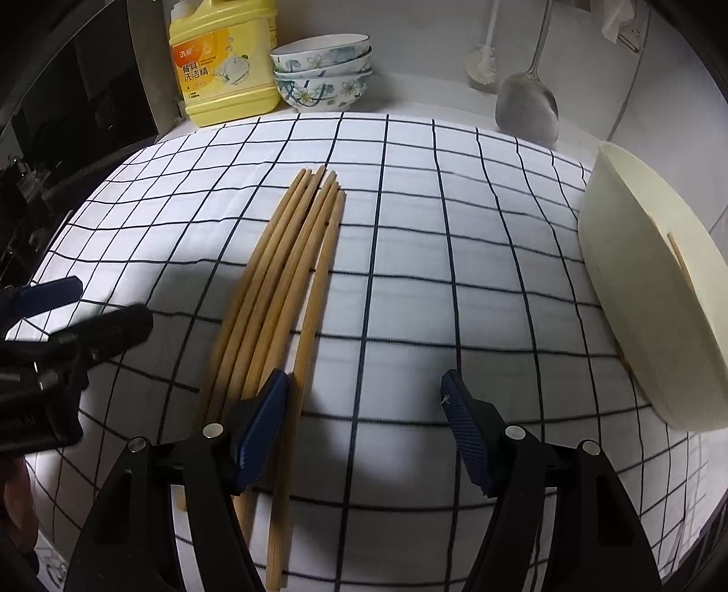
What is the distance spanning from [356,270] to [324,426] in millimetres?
84

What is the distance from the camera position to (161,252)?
15.9cm

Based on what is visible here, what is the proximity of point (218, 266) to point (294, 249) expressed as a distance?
0.161 feet

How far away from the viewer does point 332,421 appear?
11.4 centimetres

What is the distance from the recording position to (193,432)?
10.3cm

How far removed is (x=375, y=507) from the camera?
9.5 centimetres

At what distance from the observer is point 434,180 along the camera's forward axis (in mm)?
202

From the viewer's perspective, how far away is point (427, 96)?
1.002 ft

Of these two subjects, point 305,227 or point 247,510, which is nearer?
point 247,510

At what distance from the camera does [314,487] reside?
98 millimetres

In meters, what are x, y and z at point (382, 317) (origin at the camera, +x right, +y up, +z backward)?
(0.009, -0.004, -0.140)

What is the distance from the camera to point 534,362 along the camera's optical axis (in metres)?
0.129

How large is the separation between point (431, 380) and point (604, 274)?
0.141 metres

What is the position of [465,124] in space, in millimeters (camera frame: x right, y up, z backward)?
(130, 242, -289)

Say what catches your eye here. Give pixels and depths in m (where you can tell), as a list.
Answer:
- checked cloth [455, 255]: 0.163 m
- wooden chopsticks [291, 291]: 0.142 m
- cream bowl [655, 291]

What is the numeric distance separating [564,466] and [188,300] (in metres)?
0.189

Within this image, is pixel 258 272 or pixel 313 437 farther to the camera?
pixel 258 272

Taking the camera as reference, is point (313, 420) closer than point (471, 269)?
Yes
